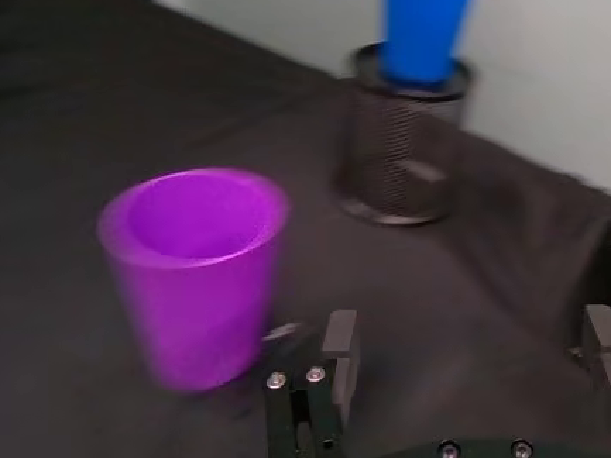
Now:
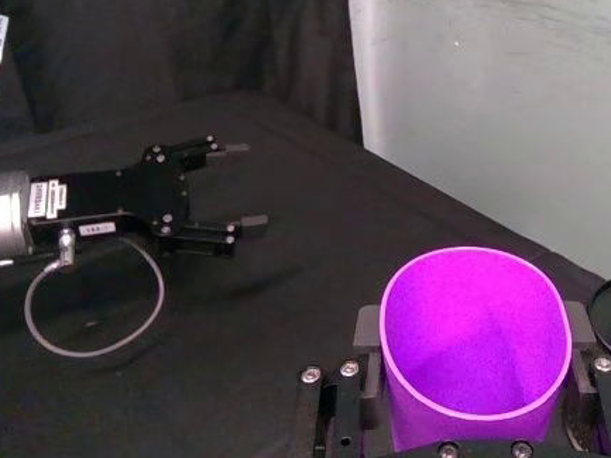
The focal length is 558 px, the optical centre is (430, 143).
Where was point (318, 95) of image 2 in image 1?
out of view
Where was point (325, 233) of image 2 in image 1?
[94, 55]
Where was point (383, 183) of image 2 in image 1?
[168, 23]
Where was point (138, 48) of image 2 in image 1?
out of view
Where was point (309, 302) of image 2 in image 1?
[69, 105]
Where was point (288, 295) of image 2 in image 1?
[42, 99]
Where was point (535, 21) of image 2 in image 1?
out of view
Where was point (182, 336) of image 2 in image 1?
out of view
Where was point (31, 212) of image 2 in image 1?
out of view
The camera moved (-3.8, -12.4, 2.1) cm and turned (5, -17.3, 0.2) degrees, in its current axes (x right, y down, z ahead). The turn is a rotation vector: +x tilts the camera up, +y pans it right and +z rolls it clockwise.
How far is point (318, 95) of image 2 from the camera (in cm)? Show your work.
Same point in image 1: out of view, so can't triangulate
Estimated depth ≈ 108.2 cm
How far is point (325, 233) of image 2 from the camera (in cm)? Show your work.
Same point in image 1: (94, 55)
Lens distortion: small
Without the rotation = (94, 55) rotated by (-5, 17.3, -0.2) degrees = (295, 113)
Parallax in y = 113 − 233 = -120 px
Pixels from centre = 113 − 143 = -30 px
Depth = (focal length × move down − pixels from centre × move ahead) ÷ parallax = (558 × (-12.4) − (-30) × 2.1) ÷ (-120) = (-6919.2 − (-63)) ÷ (-120) = -6856.2 ÷ (-120) = 57.1 cm
